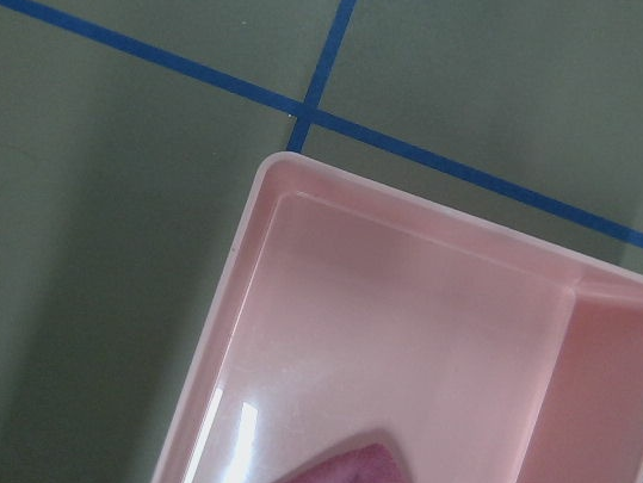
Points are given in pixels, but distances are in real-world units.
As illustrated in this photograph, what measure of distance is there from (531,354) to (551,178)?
4.89 inches

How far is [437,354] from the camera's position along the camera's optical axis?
0.376 m

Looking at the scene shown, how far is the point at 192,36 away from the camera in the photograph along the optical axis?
366 mm

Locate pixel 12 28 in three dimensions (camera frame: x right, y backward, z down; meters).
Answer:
(-0.200, -0.360, -0.138)

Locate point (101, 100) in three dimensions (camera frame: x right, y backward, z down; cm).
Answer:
(-14.3, -36.3, -9.2)

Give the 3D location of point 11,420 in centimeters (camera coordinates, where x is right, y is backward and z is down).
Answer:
(-20.0, -36.2, 11.6)

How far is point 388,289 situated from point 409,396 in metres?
0.075

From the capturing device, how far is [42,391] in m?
0.363

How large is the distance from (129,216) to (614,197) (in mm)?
334

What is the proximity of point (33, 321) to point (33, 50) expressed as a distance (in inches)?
6.91

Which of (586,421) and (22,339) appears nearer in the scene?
(586,421)

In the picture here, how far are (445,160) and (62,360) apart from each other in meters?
0.287

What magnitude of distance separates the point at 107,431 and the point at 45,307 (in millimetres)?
90

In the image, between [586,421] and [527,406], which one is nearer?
[586,421]

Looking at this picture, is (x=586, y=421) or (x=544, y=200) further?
(x=544, y=200)

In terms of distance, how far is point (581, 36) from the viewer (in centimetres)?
38.2

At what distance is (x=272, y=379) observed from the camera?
0.370 metres

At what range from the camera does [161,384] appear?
36.7 cm

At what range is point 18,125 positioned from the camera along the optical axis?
0.360 m

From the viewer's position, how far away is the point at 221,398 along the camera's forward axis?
368mm

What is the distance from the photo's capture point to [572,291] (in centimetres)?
38.0
